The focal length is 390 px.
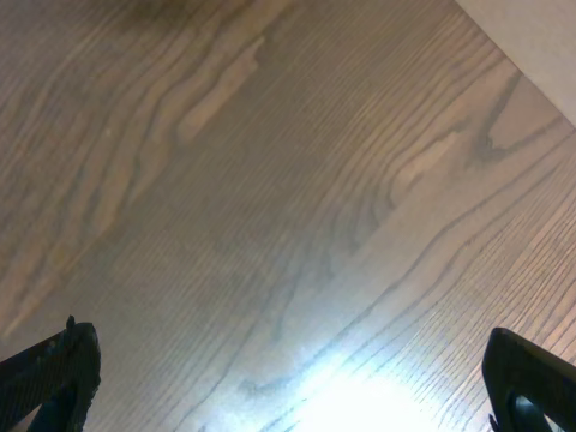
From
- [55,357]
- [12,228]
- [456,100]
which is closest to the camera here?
[55,357]

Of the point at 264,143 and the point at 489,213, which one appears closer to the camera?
the point at 264,143

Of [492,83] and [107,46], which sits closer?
[107,46]

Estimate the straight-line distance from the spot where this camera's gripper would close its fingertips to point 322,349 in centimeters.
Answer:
28.2

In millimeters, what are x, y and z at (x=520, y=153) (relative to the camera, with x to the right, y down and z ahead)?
(230, -62, 382)

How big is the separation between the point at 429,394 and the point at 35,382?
1.248ft

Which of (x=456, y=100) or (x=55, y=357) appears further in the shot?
(x=456, y=100)

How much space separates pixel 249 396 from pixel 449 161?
0.290 meters

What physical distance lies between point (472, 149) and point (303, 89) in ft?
0.571

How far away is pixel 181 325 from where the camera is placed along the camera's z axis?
0.346 m

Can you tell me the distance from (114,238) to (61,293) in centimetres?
6.5

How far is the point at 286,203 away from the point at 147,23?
19.9cm

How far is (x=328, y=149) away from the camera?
0.359 metres

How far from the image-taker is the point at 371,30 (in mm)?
362

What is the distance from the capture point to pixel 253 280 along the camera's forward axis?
0.352 meters

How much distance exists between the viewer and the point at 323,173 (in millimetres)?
358

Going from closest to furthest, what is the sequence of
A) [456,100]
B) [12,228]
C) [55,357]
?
[55,357], [12,228], [456,100]

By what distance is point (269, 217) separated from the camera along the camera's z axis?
353mm

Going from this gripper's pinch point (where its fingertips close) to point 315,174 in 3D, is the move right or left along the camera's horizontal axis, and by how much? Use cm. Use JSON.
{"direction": "right", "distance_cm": 2.4}

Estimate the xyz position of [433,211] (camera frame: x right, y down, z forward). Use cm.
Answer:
(14.0, -0.4, 37.2)

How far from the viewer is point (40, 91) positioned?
32.9 cm

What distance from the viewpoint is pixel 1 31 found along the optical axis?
0.325 meters

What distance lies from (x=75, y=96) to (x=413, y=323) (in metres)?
0.368

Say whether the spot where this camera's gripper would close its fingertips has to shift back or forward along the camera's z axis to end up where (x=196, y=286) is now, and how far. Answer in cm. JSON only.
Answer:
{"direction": "forward", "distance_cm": 25.2}

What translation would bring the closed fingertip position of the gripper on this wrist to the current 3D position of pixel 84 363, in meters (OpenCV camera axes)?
(-0.048, 0.000, -0.005)

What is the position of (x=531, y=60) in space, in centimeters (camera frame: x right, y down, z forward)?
(24.0, -15.4, 37.9)

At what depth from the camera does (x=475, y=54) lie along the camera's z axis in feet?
1.229
